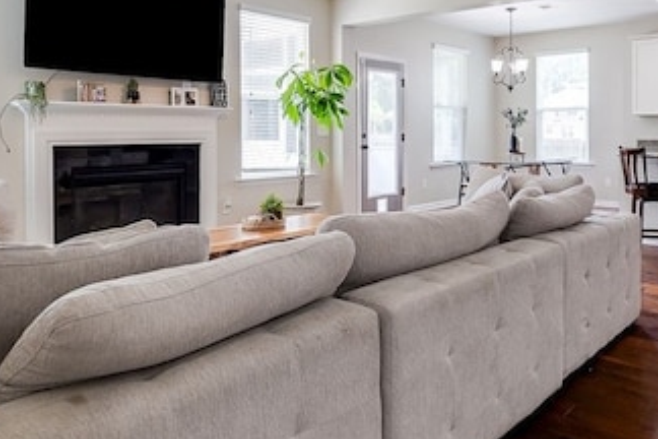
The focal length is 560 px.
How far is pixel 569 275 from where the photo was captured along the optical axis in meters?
2.43

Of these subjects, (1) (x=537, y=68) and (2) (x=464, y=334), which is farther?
(1) (x=537, y=68)

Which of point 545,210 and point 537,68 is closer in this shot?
point 545,210

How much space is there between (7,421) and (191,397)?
0.29 m

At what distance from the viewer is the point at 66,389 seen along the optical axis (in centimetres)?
118

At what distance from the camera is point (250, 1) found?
556 cm

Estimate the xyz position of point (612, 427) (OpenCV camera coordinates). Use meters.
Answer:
(1.13, 0.82, 2.18)

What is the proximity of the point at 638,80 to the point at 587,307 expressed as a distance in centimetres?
562

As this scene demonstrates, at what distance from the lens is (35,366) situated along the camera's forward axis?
1.13 m

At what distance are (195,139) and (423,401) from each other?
13.3 feet

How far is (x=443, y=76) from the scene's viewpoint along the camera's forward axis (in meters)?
7.98

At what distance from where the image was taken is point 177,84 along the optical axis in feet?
17.1

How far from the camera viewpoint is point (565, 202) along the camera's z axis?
105 inches

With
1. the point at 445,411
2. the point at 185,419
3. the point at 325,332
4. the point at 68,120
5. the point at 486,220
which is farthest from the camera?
the point at 68,120

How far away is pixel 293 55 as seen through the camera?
6.01 m

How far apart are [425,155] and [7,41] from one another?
4966 mm

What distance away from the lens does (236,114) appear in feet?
18.5

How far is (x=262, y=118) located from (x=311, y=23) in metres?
1.21

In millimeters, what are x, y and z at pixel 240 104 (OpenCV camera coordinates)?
(-825, -1150, 5665)

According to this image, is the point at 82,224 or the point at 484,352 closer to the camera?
the point at 484,352

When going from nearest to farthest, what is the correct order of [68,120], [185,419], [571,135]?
[185,419] < [68,120] < [571,135]

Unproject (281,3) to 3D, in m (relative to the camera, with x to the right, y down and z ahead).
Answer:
(-0.47, -2.25, 5.78)

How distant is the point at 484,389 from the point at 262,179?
4.22 meters
